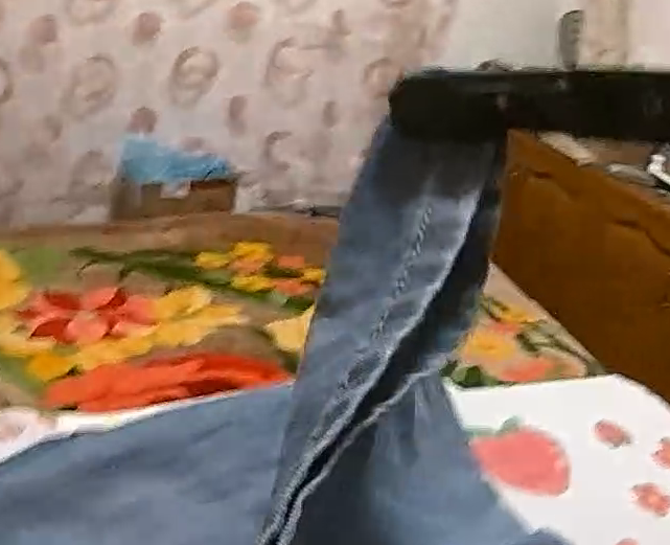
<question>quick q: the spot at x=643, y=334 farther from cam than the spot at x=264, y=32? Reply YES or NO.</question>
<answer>NO</answer>
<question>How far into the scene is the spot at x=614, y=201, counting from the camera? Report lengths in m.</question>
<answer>Roughly 1.59 m</answer>
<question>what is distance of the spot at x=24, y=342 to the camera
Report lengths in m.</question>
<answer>Roughly 0.87 m</answer>
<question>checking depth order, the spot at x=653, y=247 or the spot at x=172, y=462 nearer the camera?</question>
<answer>The spot at x=172, y=462</answer>
